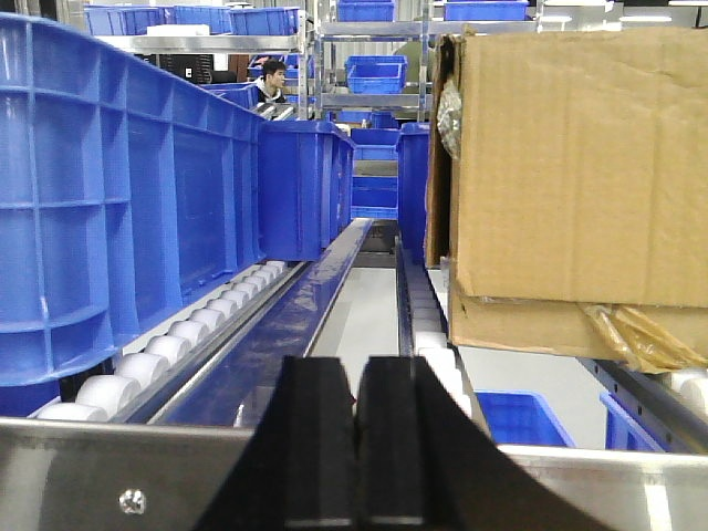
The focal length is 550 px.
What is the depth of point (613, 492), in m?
0.18
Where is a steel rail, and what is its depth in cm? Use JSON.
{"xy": [101, 458], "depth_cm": 18.9}
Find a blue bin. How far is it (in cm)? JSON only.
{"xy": [112, 188], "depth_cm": 29.5}
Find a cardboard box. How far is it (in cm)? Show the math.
Location: (575, 166)
Endpoints: (566, 32), (566, 355)
Size in the image = 355 - 32 = 323 px
Actual size ≈ 19.3 cm
Distance from the camera = focal length * actual size / size in the image = 550 * 19.3 / 323 = 32.9 cm
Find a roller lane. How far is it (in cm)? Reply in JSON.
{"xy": [178, 337], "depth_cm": 36.0}
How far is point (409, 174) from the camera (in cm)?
65.6
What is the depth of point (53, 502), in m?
0.19
